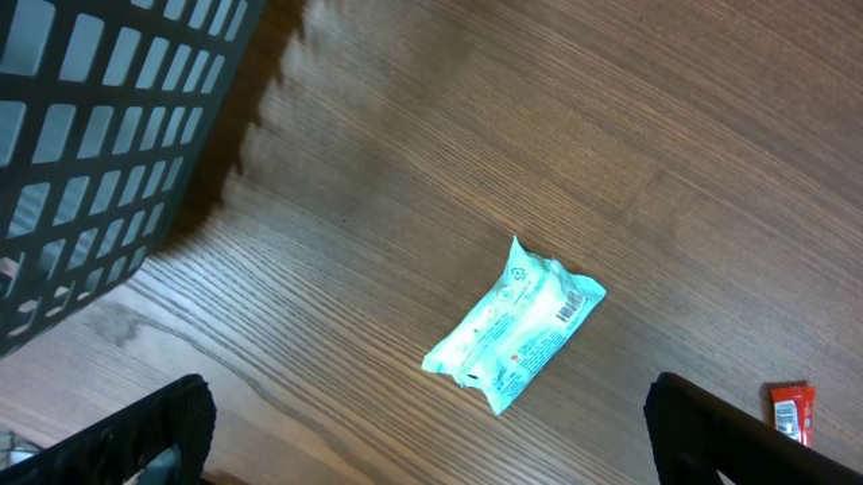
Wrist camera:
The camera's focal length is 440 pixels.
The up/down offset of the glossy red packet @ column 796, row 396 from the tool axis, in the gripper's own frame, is 19.5cm down.
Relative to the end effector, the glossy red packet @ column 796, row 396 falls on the right.
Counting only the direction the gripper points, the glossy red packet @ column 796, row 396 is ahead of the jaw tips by 19.1cm.
